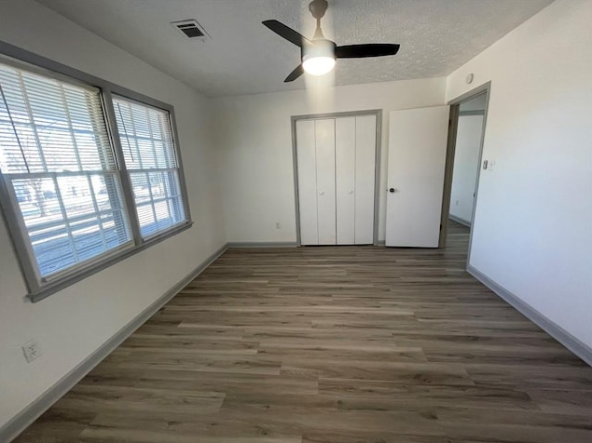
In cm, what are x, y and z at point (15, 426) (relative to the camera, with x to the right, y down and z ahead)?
(-158, 115, 133)

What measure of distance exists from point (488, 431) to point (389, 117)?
3470 millimetres

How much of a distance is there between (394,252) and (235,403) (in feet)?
9.79

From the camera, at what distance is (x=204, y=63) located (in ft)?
8.25

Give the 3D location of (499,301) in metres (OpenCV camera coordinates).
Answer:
(2.01, 0.79, 2.34)

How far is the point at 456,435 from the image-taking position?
4.02 feet

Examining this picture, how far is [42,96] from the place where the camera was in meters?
1.57

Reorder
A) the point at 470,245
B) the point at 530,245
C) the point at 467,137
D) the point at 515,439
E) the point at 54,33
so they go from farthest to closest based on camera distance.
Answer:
1. the point at 467,137
2. the point at 470,245
3. the point at 530,245
4. the point at 54,33
5. the point at 515,439

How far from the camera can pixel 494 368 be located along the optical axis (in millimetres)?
1607

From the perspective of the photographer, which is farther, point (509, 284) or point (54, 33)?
point (509, 284)

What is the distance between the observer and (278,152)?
3.84 meters

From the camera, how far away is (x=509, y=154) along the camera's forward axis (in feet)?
7.30

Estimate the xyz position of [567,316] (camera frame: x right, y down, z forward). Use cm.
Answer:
(200, 70, 174)

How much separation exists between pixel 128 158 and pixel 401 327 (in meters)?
2.91

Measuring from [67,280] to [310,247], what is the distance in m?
3.11

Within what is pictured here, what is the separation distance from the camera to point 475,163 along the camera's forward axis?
189 inches

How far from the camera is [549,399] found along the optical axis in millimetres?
1381

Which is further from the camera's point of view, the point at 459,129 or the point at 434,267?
the point at 459,129

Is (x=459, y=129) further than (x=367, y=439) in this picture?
Yes

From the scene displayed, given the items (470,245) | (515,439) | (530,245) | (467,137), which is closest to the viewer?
(515,439)

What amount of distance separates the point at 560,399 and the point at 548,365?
292 mm

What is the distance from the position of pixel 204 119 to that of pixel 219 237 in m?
1.89

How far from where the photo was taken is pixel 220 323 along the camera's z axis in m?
2.22
